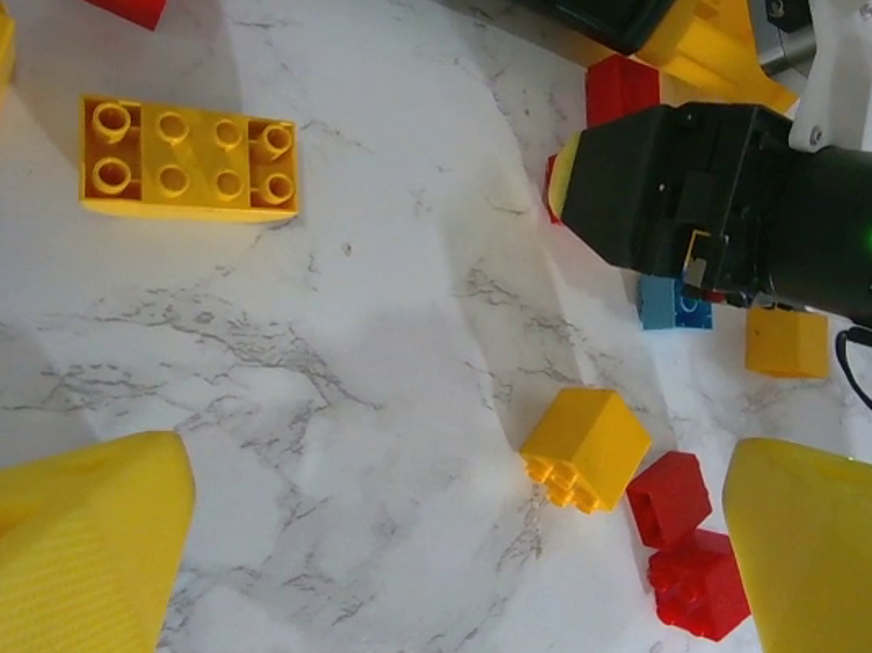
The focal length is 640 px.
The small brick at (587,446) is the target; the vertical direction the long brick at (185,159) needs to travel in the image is down.
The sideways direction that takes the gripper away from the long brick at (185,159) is right.
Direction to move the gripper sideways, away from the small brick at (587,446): left.
